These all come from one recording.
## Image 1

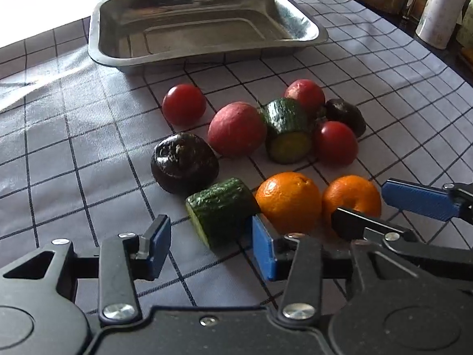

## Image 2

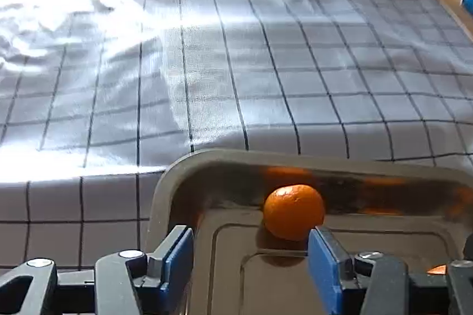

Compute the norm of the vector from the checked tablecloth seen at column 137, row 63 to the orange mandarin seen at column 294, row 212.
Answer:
Around 208 millimetres.
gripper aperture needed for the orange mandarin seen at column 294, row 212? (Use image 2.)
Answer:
Around 41 millimetres.
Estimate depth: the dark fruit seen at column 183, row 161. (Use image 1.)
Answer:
Around 189 millimetres.
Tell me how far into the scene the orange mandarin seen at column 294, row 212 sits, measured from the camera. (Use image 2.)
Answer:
Around 262 millimetres.
